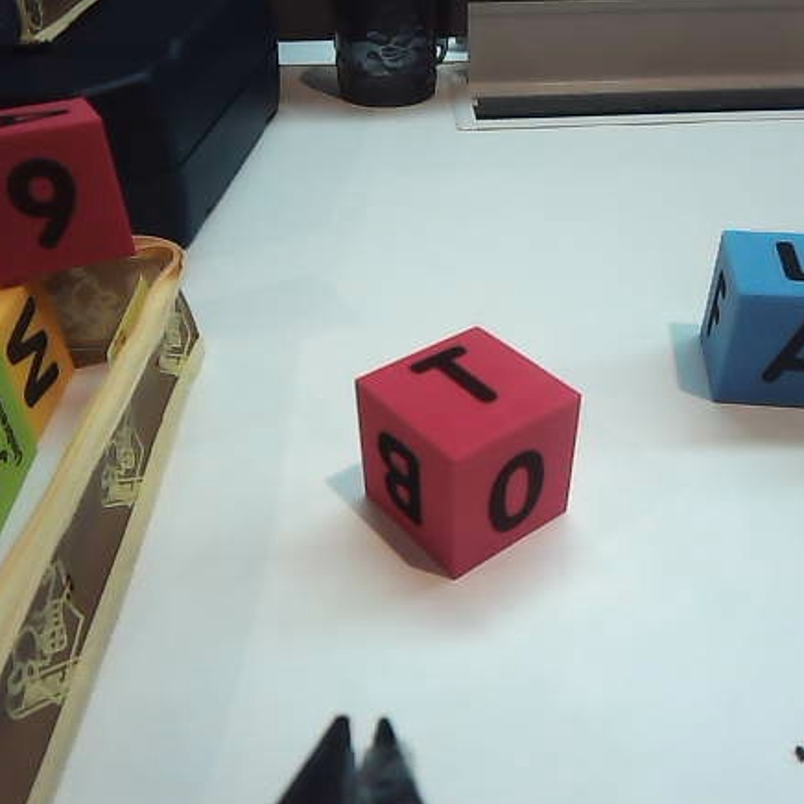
- Find the distance between the blue block at (x=792, y=312) and the camera. Tell me briefly.
- I'd say 0.301 meters.
- The red cube at (x=469, y=430): how wide? Tell me briefly.
- I'd say 0.077 meters.
- What distance separates the blue block at (x=792, y=312) from the red cube at (x=469, y=430)? Tell me briefly.
- Straight line: 0.137 meters.
